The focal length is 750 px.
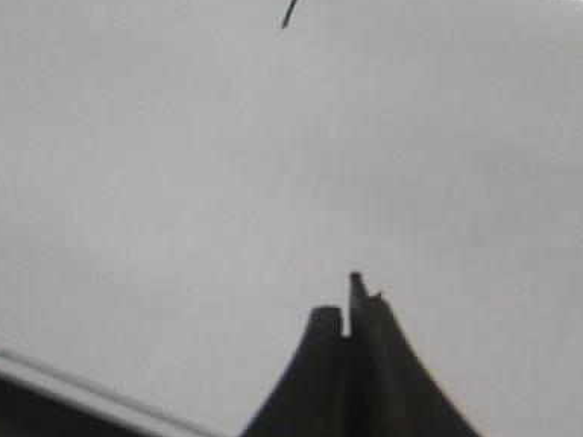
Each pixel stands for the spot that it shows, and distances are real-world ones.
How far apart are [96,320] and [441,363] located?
0.23 metres

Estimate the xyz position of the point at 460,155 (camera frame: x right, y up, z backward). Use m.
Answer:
(0.094, 0.035, -0.409)

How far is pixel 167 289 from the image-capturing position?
49.8cm

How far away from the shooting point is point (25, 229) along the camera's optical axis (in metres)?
0.53

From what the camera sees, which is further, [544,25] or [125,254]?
[125,254]

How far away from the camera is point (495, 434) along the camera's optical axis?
44.1cm

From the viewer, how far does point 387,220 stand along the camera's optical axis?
43.3 cm

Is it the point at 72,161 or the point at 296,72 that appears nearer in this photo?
the point at 296,72

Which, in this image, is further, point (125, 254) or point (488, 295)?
point (125, 254)

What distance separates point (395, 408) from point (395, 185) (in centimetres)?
34.8

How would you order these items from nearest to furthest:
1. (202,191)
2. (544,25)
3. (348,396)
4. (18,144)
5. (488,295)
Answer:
(348,396) < (544,25) < (488,295) < (202,191) < (18,144)

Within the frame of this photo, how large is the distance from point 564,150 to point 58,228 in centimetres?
32.8

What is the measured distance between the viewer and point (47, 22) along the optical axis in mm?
481

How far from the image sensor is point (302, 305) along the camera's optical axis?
466 millimetres

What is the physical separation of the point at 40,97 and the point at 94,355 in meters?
0.18

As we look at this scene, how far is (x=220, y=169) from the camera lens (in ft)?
1.52

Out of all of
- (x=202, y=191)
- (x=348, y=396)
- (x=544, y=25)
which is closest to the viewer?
(x=348, y=396)

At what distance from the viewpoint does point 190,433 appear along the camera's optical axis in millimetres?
515

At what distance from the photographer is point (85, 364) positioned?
53.5 cm

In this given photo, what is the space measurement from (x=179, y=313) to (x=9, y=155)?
15.7 centimetres

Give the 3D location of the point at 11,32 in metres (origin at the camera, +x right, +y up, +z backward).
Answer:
(-0.181, 0.121, -0.492)

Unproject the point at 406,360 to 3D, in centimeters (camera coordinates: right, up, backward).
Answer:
(1.4, -1.8, -9.5)

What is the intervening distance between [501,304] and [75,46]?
30.5 centimetres
